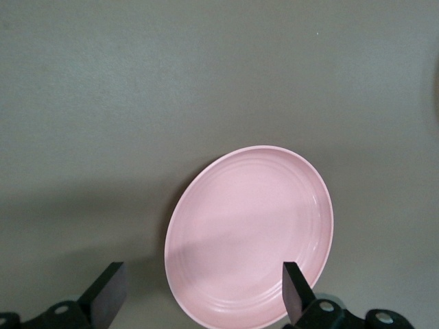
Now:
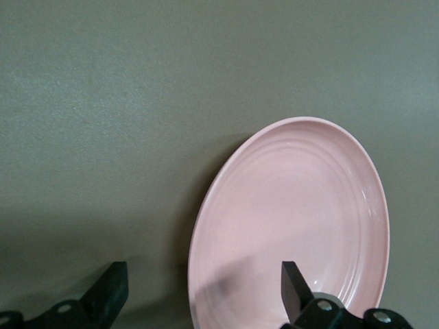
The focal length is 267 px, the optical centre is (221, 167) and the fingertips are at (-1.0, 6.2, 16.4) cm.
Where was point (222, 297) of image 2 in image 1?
[193, 259]
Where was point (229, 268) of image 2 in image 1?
[200, 239]
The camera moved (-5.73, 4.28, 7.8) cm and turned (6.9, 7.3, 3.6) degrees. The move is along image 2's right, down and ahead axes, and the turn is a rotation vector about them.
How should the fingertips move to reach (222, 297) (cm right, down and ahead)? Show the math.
Match in image 1: (193, 259)
Lens distortion: small
With the camera's turn undone = (193, 259) rotated by (-6.9, -7.3, -3.6) degrees = (163, 302)
Shift in x = 163 - 222 = -59 px
Pixels from centre = 163 - 221 = -58 px
Depth = (focal length * move right - pixels from centre * move ahead) / shift = (267 * (-5.73) - (-58) * 7.8) / (-59) = (-1529.91 - (-452.4)) / (-59) = -1077.51 / (-59) = 18.3 cm
Right of the camera = (x - centre x) * depth / focal length = (222 - 221) * 18.3 / 267 = 0.1 cm
Down from the camera = (y - centre y) * depth / focal length = (297 - 167) * 18.3 / 267 = 8.9 cm
From the fingertips = (right, down, depth) - fingertips = (0.1, 8.9, 18.3) - (-1.0, 6.2, 16.4) = (1.1, 2.7, 1.9) cm
Between the fingers? no
